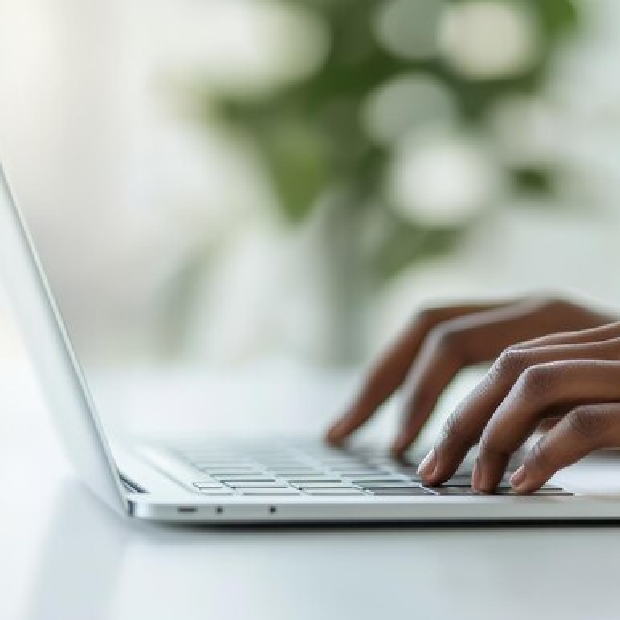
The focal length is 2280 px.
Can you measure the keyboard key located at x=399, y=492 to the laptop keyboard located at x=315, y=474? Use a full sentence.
The straight-line distance between the keyboard key located at x=399, y=492 and the laptop keyboard located at x=315, y=474 is 6 centimetres.
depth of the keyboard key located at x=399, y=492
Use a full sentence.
From the look of it, the keyboard key located at x=399, y=492 is 63 centimetres from the camera.
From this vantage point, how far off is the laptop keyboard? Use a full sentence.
The laptop keyboard appears at a camera distance of 68 centimetres.
